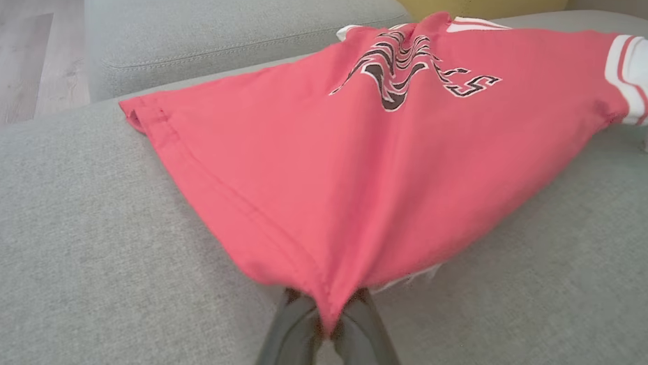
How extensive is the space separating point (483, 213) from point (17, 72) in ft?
5.646

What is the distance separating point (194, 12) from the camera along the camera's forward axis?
1.816ft

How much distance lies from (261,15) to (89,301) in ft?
1.680

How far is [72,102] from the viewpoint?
1.093 meters

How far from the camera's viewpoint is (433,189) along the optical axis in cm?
16.1

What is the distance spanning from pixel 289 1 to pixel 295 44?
0.097m

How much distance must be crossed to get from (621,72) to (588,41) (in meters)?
0.050

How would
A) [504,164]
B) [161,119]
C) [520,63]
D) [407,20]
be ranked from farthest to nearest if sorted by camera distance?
[407,20] > [520,63] > [161,119] > [504,164]

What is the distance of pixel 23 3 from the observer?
6.490 feet

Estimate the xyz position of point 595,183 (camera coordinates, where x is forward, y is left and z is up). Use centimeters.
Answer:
(21.9, -17.8, 0.0)

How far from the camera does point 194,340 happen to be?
0.143 meters

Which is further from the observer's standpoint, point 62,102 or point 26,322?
point 62,102

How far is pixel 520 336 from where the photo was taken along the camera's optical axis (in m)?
0.148

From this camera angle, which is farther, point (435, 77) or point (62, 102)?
point (62, 102)

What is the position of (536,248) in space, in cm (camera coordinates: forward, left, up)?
(18.2, -11.7, -3.6)

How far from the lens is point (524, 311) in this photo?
0.157 m

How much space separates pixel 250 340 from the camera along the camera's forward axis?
144 millimetres

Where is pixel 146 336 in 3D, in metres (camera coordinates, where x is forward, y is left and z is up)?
(0.145, 0.080, -0.069)

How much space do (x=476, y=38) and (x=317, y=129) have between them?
0.756ft

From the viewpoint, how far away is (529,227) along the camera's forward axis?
19.1 cm

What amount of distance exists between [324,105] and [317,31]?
1.258 ft

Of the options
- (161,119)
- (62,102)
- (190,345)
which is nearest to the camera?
(190,345)

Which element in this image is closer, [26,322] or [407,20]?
[26,322]
